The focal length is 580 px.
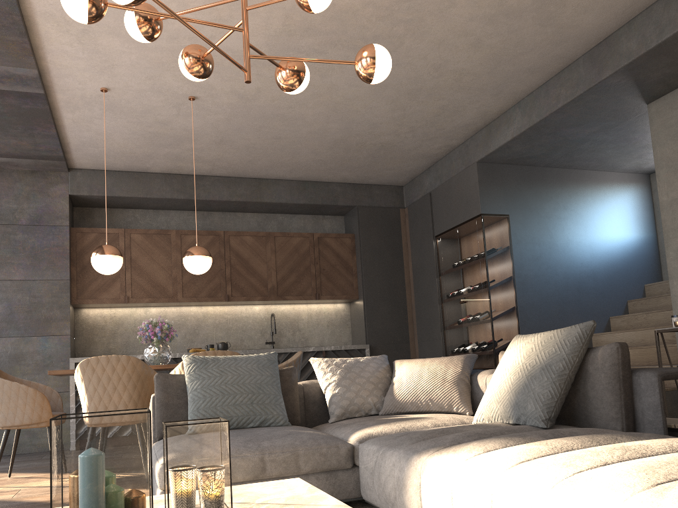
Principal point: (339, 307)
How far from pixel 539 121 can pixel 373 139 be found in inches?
68.1

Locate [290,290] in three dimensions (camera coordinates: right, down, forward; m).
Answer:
(-0.60, -0.21, 7.27)

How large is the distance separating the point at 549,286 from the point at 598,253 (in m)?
0.80

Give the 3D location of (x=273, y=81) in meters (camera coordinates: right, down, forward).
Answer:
(-0.54, -1.87, 4.82)

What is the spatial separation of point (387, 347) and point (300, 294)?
50.8 inches

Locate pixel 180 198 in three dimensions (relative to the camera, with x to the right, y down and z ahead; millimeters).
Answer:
(-1849, -1278, 6819)

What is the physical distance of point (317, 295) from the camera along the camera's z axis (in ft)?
24.1

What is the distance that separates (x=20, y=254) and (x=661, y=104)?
20.7 ft

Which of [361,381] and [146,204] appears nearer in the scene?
[361,381]

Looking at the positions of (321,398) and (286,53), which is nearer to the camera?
(321,398)

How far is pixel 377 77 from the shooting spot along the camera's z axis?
294 cm

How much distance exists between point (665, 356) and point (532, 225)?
6.31ft

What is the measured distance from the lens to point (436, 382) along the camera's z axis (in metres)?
3.23

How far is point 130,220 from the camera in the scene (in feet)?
23.2

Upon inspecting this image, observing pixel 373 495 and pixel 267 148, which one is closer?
pixel 373 495

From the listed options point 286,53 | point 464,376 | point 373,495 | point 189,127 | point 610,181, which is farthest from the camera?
point 610,181

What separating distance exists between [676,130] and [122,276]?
564cm

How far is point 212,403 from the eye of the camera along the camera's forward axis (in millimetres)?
2945

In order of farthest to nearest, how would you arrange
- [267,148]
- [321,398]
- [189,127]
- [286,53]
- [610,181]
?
[610,181], [267,148], [189,127], [286,53], [321,398]

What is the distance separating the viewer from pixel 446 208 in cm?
678

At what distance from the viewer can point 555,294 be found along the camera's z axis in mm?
6312

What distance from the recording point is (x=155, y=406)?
3.08 meters

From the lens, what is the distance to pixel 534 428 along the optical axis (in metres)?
2.22
